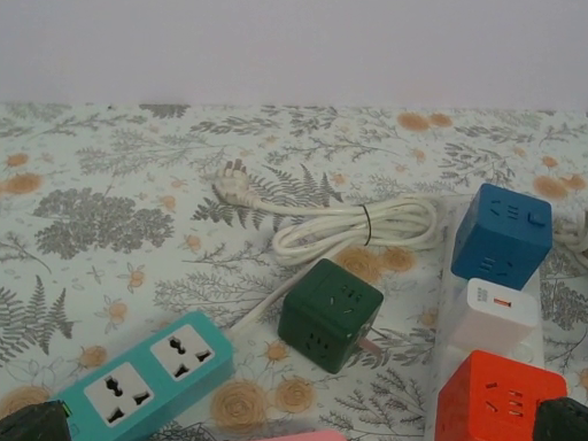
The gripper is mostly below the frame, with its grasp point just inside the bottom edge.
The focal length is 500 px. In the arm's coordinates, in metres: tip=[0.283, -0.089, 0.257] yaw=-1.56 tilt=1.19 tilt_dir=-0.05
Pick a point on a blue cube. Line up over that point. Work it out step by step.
Blue cube: pixel (503, 237)
Going straight down, the gripper lands: below the image
Gap right in the image ≈ 0.184 m
Gap up in the image ≈ 0.226 m
Image right, in the arm's axes = (cos(yaw), sin(yaw)) = (cos(-1.56), sin(-1.56)) = (0.011, -1.000)
Image up, in the arm's axes = (-sin(yaw), cos(yaw)) = (1.000, 0.011)
Move = gap right · image right + gap up · image up = 0.184 · (0.011, -1.000) + 0.226 · (1.000, 0.011) = (0.228, -0.182) m
Target = tip + move = (0.283, -0.089) + (0.228, -0.182) = (0.511, -0.271) m
Length of the move = √(0.228² + (-0.182)²) = 0.292 m
Lined up before moving (within 0.02 m)? 0.292 ≥ 0.02, so no
